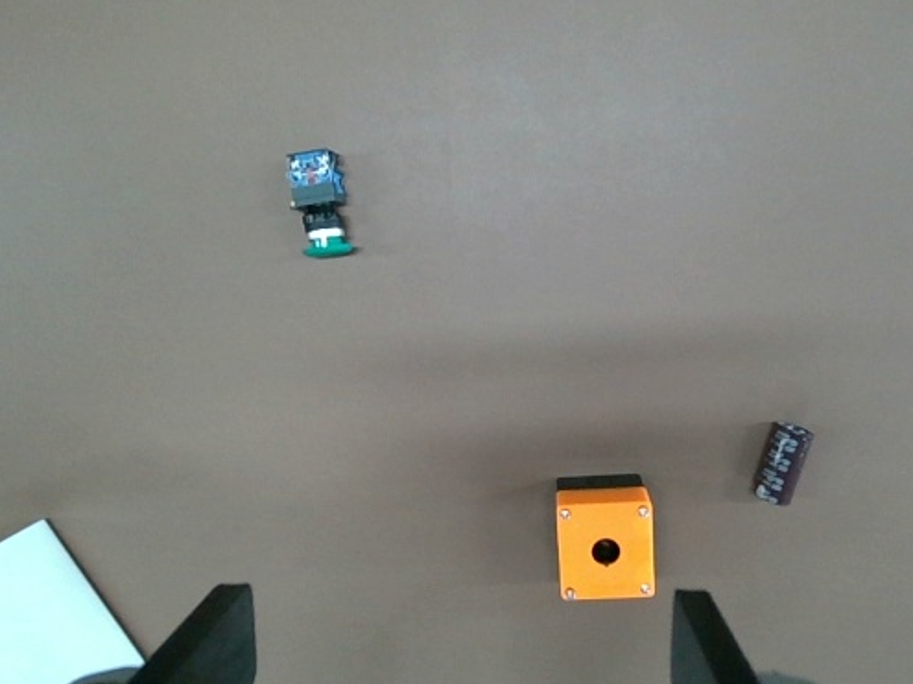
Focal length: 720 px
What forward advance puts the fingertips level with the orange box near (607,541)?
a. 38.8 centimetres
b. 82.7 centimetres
a
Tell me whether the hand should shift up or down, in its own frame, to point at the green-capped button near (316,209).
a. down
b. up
b
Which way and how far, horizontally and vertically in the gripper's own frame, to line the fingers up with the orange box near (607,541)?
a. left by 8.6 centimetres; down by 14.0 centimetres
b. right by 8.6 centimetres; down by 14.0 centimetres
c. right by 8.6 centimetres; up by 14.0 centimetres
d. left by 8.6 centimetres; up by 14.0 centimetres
b
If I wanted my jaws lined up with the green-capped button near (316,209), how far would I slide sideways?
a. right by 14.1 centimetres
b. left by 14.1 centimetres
b
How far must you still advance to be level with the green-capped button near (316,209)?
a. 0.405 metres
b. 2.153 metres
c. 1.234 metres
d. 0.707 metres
a
